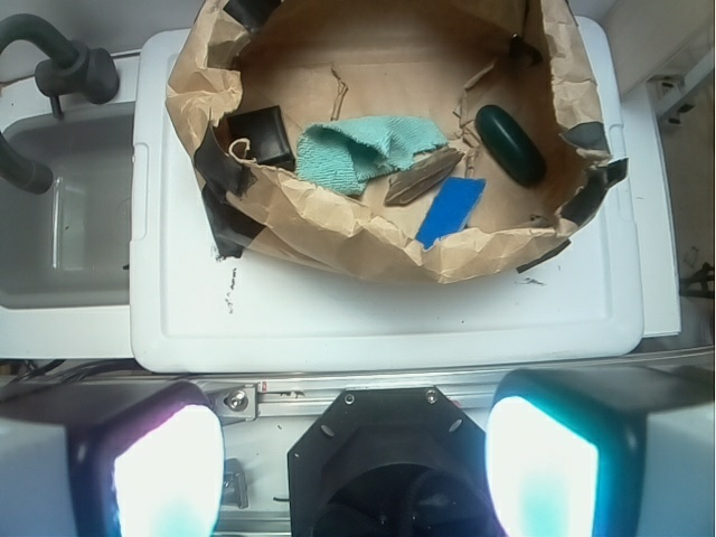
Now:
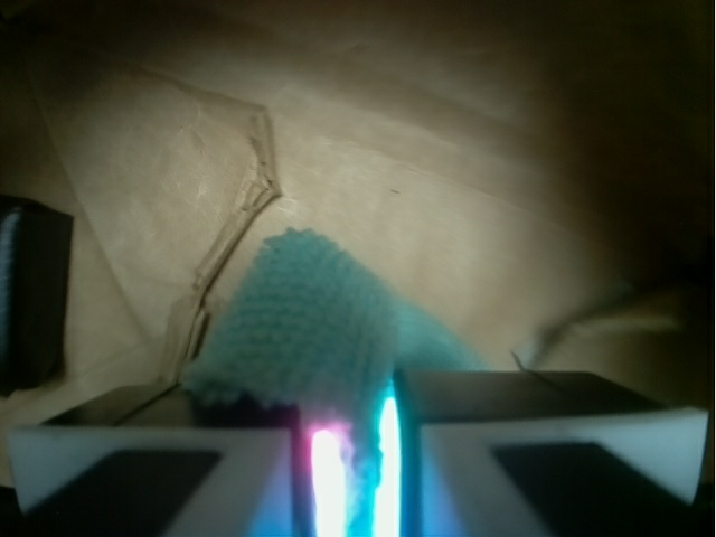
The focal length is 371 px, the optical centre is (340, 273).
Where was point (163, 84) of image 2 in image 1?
[297, 69]
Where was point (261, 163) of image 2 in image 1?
[338, 81]
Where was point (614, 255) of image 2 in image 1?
[475, 63]
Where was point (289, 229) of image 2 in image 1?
[355, 98]
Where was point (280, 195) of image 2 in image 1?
[348, 88]
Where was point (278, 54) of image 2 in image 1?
[331, 45]
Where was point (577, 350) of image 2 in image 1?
[476, 101]
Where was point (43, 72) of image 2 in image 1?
[254, 79]
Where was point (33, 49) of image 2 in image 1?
[247, 73]
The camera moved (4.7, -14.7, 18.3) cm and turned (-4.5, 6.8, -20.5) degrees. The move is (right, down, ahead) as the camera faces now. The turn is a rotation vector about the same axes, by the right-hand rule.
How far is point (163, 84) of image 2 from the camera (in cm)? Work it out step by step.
Same point in image 1: (297, 69)
Lens distortion: too large to triangulate
Estimated depth ≈ 10.1 cm
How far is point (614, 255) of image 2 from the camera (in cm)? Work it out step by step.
Same point in image 1: (475, 63)
Lens distortion: too large to triangulate
Estimated depth ≈ 11.4 cm
